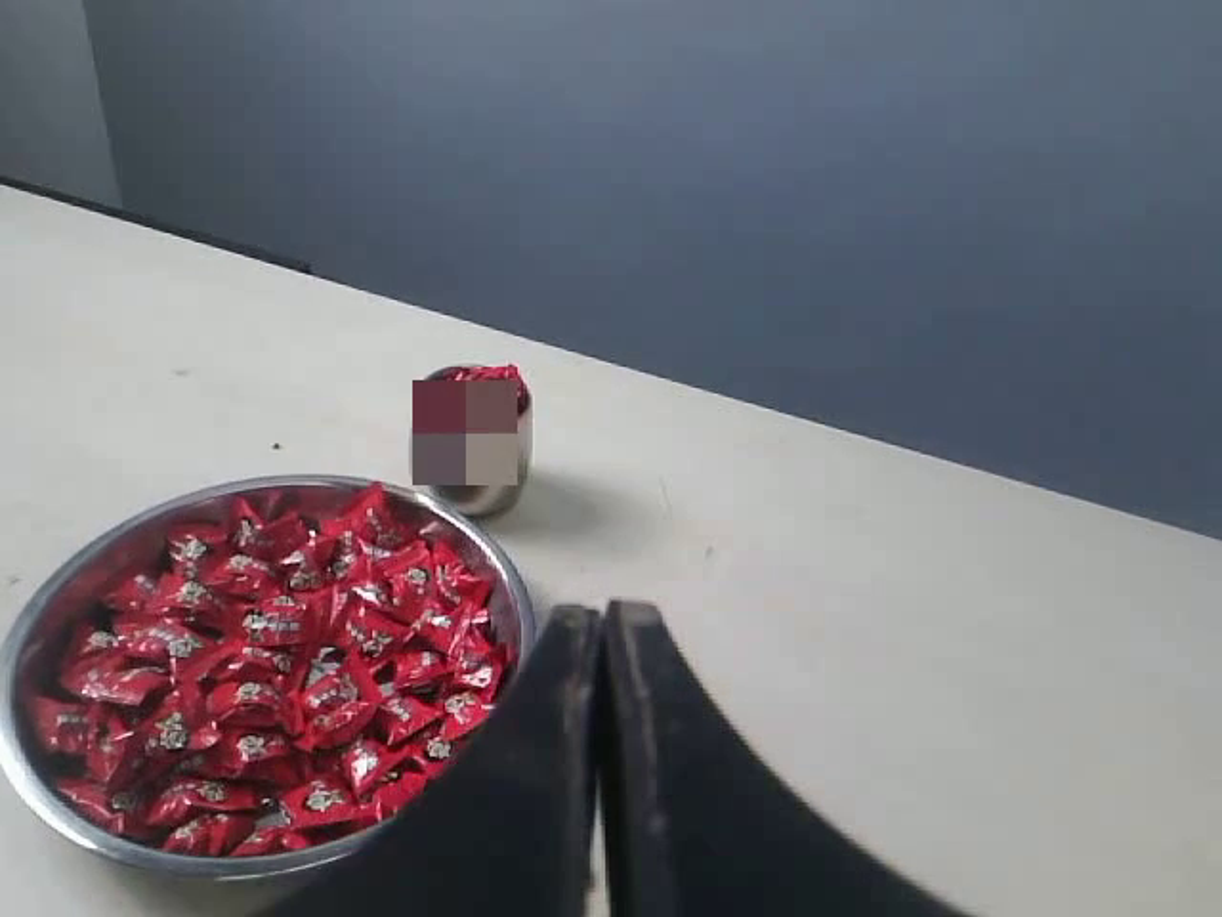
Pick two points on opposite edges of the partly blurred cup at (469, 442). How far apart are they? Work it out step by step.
Actual span ≈ 6.8 cm
Opposite edges: (413, 442), (529, 442)
Span in pixels = 529 - 413 = 116 px
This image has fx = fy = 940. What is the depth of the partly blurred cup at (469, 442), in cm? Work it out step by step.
Depth = focal length * actual span / span in pixels = 940 * 6.8 / 116 = 55.1 cm
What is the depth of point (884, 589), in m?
0.575
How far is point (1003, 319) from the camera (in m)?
0.916
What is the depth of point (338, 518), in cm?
53.3
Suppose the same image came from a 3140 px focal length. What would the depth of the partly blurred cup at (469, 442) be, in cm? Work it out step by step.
Depth = focal length * actual span / span in pixels = 3140 * 6.8 / 116 = 184.1 cm
